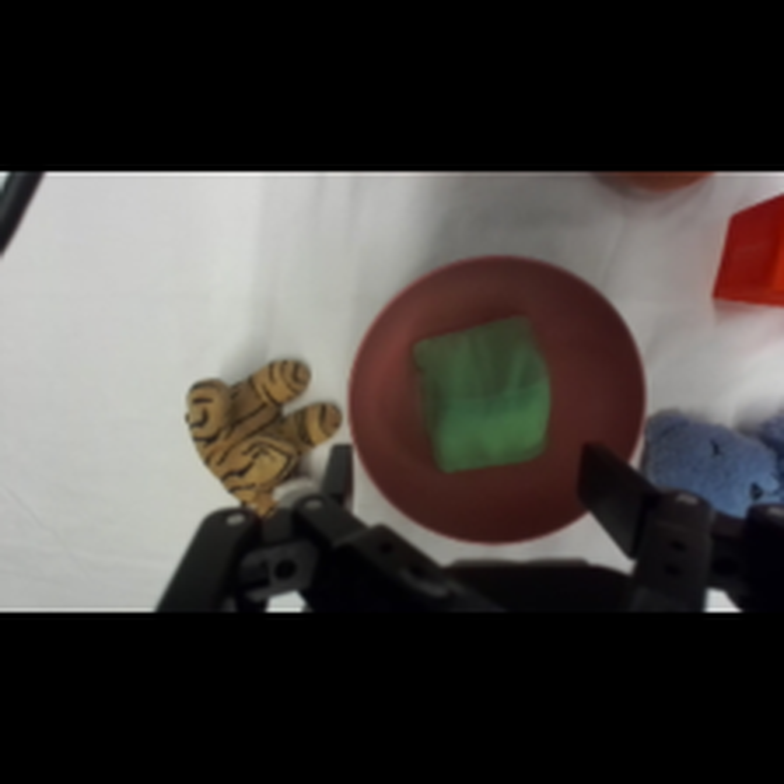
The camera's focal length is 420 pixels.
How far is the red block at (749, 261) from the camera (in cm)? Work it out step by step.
Physical size: about 6.1 cm
Endpoints: (749, 208), (749, 302)
Apparent size = 302 - 208 = 94 px
Distance = focal length * physical size / apparent size = 420 * 6.1 / 94 = 27.3 cm
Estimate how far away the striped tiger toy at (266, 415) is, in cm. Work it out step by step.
Physical size: about 9.6 cm
Endpoints: (212, 470), (311, 371)
Apparent size = sqrt((311 - 212)^2 + (470 - 371)^2) = 140 px
Distance = focal length * physical size / apparent size = 420 * 9.6 / 140 = 28.8 cm
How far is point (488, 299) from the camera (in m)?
0.280
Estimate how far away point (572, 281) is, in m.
0.243
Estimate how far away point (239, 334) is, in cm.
31.9
